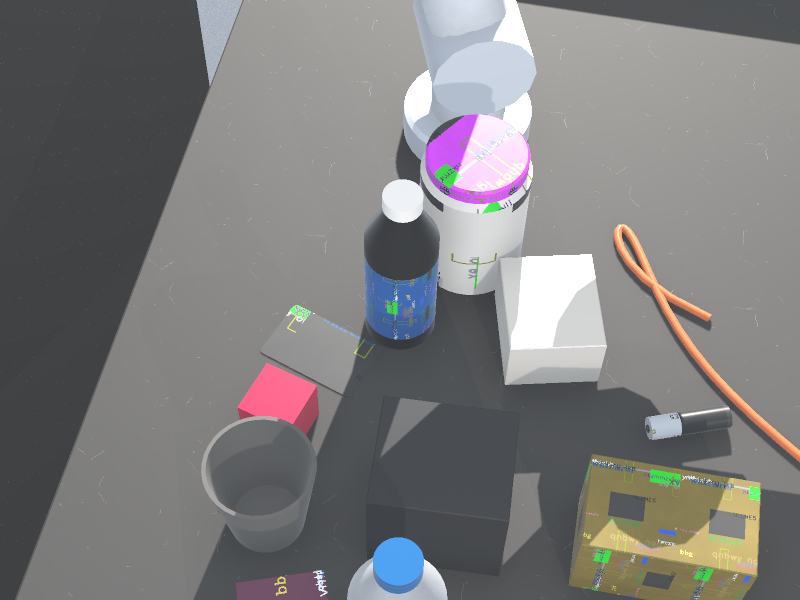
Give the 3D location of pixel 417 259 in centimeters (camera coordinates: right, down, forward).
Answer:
(1.3, -3.0, 98.9)

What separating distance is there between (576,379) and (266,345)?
0.828 feet

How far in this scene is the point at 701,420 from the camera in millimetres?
1032

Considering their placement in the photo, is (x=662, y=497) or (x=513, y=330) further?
(x=513, y=330)

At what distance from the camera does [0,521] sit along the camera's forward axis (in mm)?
1475

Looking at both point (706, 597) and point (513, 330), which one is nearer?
point (706, 597)

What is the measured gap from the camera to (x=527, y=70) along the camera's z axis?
109.5 cm

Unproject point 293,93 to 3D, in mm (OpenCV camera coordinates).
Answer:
(-99, -192, 1240)

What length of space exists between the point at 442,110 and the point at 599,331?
0.846 ft

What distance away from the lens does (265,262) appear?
1.132m

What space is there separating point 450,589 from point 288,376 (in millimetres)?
201

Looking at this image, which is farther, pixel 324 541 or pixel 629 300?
pixel 629 300

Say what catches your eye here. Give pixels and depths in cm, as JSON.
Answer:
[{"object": "battery", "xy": [688, 422], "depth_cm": 103.1}]

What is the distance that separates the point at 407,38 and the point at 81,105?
0.429 metres

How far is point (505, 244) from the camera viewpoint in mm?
1063

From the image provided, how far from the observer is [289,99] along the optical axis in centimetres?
123.6

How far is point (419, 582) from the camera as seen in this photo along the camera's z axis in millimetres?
784

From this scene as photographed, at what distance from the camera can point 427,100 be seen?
46.88 inches
